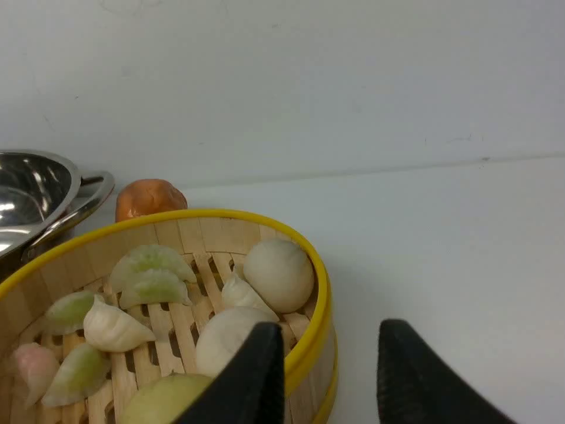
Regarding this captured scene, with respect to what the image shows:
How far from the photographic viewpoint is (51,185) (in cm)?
52.7

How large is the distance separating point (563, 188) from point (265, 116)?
1.002ft

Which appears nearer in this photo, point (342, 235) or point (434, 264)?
point (434, 264)

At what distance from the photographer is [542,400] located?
30.6cm

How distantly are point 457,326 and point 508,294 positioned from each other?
0.054 metres

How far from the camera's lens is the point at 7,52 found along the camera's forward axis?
0.535 metres

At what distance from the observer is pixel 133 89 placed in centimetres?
55.2

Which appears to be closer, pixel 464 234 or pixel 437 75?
pixel 464 234

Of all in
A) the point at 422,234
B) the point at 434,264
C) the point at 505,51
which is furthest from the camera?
the point at 505,51

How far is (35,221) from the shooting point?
0.550 metres

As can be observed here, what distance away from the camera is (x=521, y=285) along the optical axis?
15.52 inches

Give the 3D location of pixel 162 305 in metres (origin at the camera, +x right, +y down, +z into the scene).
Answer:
(-0.089, 0.070, 0.403)

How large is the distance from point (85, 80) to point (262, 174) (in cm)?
20.0

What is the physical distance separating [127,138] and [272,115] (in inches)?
6.20

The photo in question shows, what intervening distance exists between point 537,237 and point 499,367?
157 millimetres

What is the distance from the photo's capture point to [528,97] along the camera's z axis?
0.538 meters

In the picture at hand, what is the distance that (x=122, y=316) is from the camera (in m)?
0.353

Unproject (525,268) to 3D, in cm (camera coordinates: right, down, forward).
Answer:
(19.2, 4.5, 41.2)

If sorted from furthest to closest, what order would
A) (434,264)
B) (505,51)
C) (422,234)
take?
(505,51), (422,234), (434,264)

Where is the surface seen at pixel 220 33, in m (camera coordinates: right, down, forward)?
(-0.058, -0.170, 0.519)

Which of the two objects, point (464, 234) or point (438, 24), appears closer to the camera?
point (464, 234)

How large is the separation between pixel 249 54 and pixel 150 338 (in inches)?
11.70

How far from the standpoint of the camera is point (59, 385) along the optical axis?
0.323 meters
